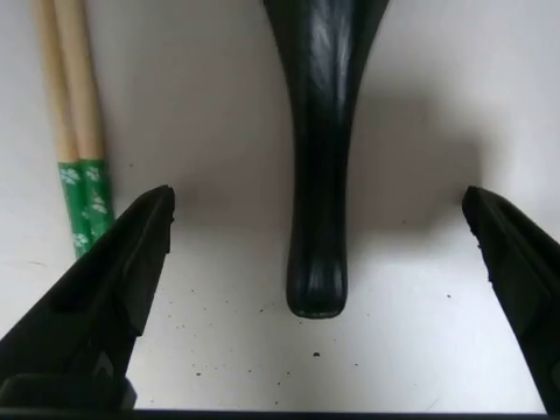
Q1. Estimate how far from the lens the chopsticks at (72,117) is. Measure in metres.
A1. 0.130 m

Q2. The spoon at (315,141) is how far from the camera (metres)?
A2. 0.123 m

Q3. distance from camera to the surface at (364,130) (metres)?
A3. 0.131 m

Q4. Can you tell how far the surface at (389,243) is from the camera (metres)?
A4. 0.144 m

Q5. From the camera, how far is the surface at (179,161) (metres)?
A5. 0.137 m

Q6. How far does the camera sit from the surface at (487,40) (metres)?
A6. 0.123 m

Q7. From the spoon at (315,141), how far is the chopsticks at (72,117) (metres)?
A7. 0.082 m

